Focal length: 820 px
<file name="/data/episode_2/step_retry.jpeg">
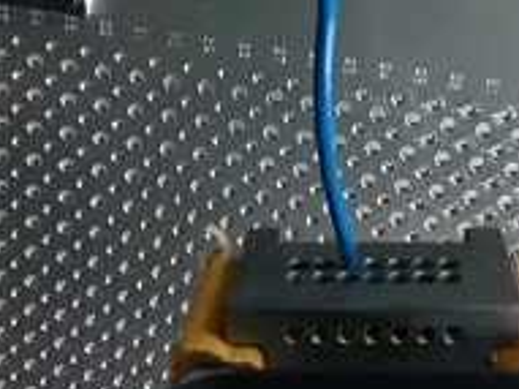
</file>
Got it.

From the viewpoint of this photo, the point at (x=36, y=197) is 52.0 centimetres away.
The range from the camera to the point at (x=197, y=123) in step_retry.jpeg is 48.2 centimetres.
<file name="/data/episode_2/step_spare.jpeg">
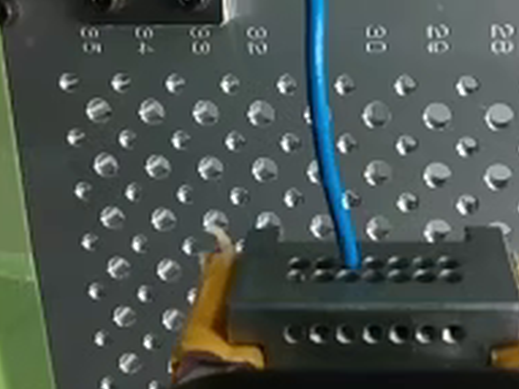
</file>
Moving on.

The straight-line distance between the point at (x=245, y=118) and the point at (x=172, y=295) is 7.6 centimetres.
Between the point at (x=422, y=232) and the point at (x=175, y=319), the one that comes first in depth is the point at (x=422, y=232).
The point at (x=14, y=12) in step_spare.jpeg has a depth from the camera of 29.4 centimetres.
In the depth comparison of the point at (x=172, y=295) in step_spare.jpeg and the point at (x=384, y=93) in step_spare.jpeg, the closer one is the point at (x=384, y=93) in step_spare.jpeg.
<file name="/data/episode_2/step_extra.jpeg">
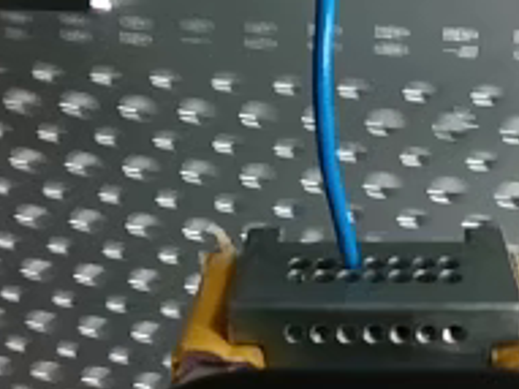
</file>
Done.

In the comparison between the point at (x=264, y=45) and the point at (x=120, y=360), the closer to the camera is the point at (x=264, y=45).
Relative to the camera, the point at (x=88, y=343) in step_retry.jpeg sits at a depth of 54.6 centimetres.
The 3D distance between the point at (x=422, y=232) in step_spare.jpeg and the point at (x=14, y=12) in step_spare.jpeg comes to 16.0 centimetres.
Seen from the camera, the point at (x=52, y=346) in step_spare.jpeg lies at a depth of 33.8 centimetres.
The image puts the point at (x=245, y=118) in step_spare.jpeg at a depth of 28.1 centimetres.
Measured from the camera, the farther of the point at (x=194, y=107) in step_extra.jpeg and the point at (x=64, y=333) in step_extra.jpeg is the point at (x=64, y=333) in step_extra.jpeg.
